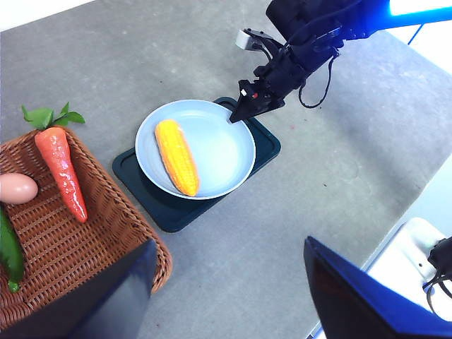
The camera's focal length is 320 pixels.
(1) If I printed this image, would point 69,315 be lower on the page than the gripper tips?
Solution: Yes
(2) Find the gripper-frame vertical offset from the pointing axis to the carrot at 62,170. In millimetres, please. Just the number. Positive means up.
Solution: -88
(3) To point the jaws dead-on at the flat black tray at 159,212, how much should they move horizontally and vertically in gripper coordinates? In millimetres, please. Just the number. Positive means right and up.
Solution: [-113, -167]
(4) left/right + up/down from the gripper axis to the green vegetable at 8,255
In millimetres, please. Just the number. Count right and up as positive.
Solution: [-281, -171]
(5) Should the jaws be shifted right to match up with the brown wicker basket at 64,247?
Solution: No
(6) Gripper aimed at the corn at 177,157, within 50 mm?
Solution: No
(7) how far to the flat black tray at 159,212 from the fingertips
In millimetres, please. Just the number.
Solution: 396
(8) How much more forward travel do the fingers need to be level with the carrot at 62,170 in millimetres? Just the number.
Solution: 319
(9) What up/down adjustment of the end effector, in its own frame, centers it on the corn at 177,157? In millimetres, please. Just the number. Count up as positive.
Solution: -92
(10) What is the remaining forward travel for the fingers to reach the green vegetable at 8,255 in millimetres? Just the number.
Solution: 236
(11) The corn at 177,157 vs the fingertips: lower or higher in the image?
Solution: Higher
